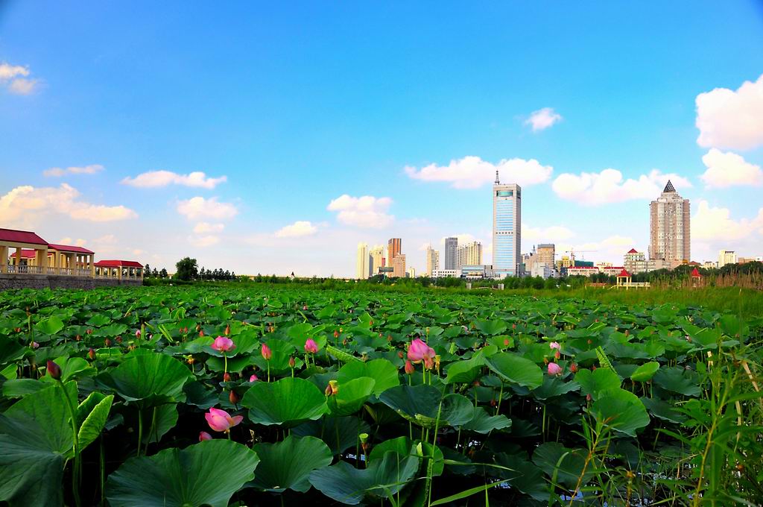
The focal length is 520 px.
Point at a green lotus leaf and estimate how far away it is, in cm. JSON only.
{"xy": [285, 402], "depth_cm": 265.1}
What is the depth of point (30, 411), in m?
2.599
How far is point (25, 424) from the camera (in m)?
2.593
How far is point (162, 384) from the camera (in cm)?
266.1
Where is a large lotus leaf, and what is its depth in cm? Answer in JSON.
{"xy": [148, 379], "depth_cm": 266.1}
